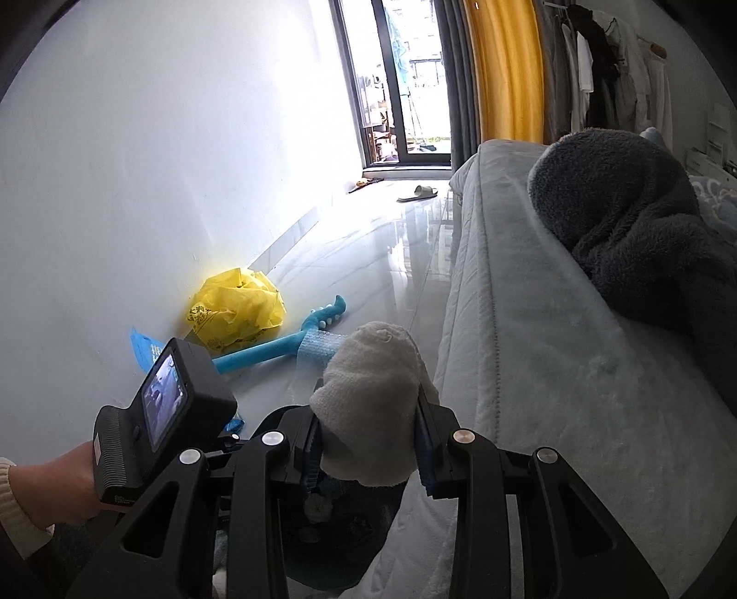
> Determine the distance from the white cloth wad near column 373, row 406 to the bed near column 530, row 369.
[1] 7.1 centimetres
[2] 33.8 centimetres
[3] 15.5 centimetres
3
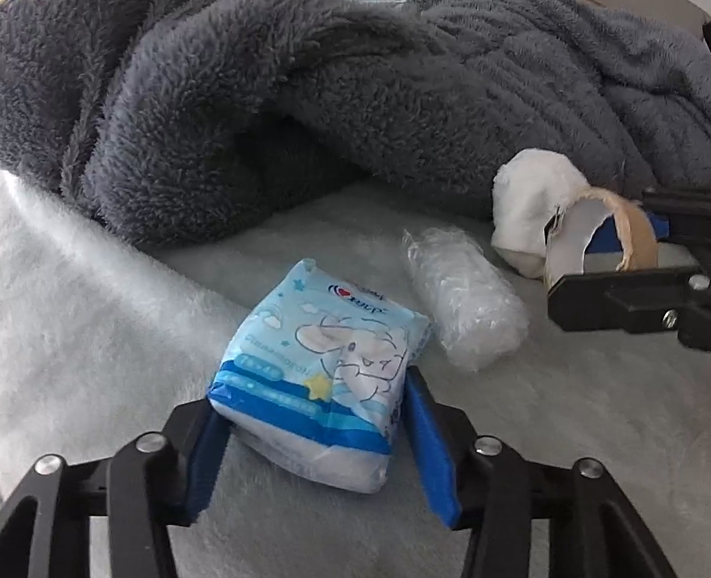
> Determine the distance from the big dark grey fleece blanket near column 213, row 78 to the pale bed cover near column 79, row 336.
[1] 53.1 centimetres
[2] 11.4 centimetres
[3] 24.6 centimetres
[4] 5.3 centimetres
2
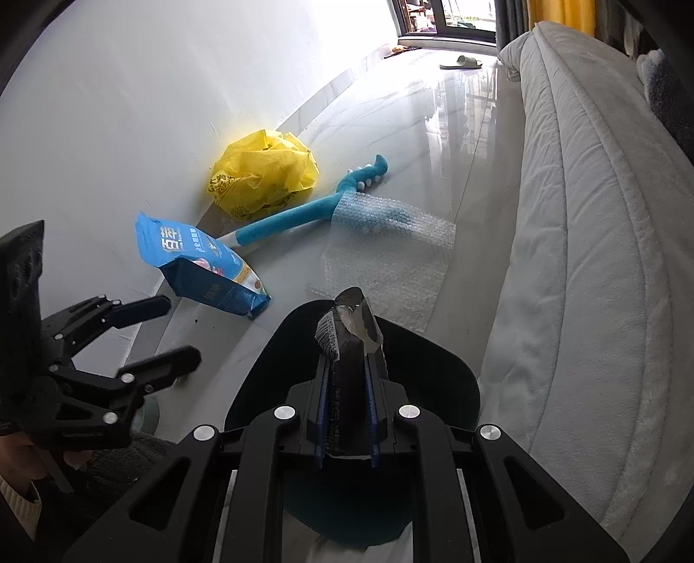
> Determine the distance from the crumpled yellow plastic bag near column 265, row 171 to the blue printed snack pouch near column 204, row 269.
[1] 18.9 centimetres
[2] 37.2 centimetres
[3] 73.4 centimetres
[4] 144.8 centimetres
2
